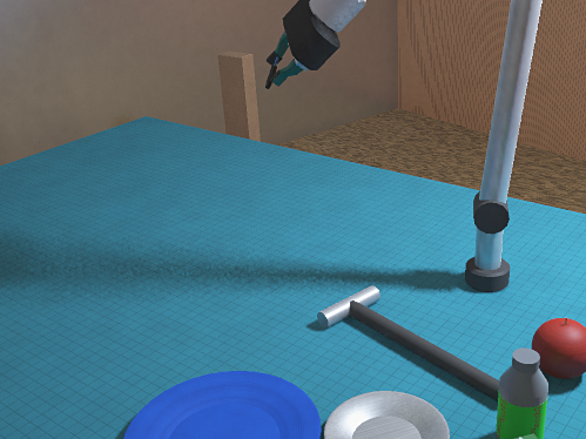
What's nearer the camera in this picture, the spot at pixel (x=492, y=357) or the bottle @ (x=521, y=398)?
the bottle @ (x=521, y=398)
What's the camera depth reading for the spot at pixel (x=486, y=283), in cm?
roughly 116.0 cm
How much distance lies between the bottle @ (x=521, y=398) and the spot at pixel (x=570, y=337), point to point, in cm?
roughly 16.7 cm
